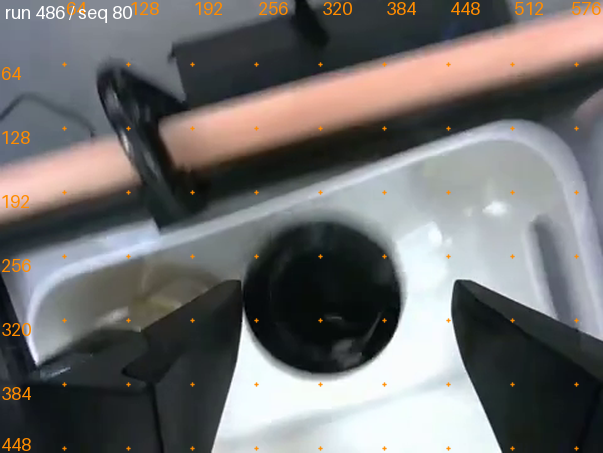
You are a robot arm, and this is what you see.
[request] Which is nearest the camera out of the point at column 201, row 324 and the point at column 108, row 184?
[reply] the point at column 201, row 324
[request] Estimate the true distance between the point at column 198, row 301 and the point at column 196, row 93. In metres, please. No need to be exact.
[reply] 0.51 m or so.
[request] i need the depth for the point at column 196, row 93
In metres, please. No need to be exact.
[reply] About 0.55 m from the camera.
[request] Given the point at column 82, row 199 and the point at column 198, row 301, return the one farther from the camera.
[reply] The point at column 82, row 199 lies farther out.
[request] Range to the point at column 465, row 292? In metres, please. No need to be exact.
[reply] Maybe 0.10 m.
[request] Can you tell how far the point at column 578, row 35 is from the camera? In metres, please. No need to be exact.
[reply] Close to 0.19 m.
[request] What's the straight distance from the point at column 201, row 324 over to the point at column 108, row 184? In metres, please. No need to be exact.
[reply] About 0.15 m, straight-line.
